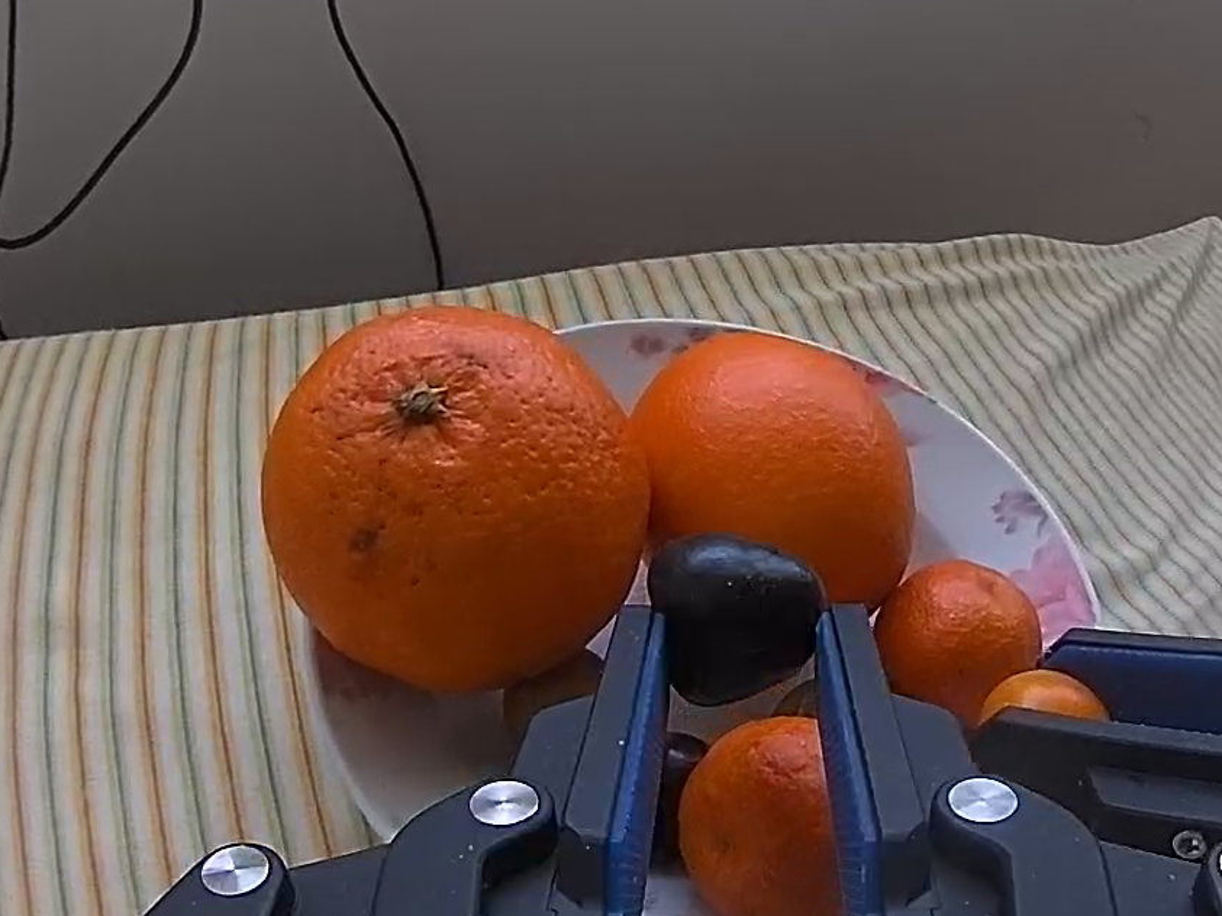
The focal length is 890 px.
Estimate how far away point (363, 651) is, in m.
0.141
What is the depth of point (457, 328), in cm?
15.4
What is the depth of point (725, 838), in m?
0.133
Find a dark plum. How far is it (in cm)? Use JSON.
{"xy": [735, 612], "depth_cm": 12.0}
